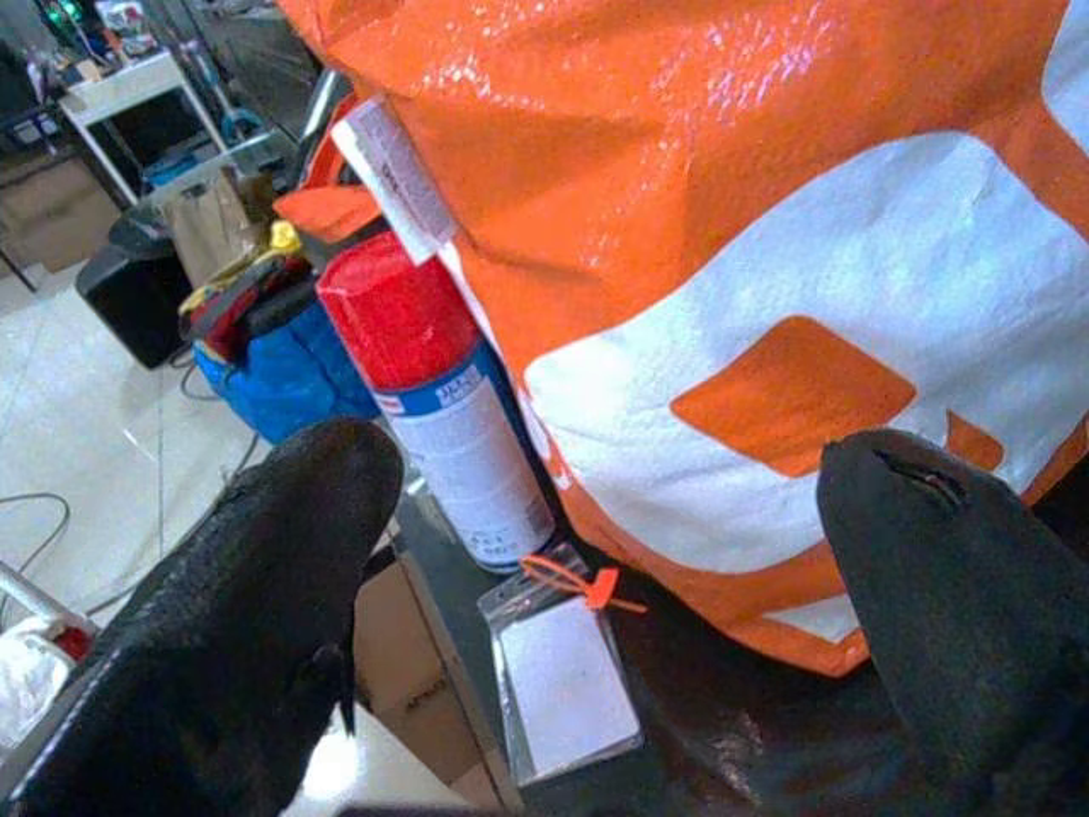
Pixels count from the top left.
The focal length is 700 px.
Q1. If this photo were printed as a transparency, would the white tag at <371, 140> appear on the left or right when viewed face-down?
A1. right

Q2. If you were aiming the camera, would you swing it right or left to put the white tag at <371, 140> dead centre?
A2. left

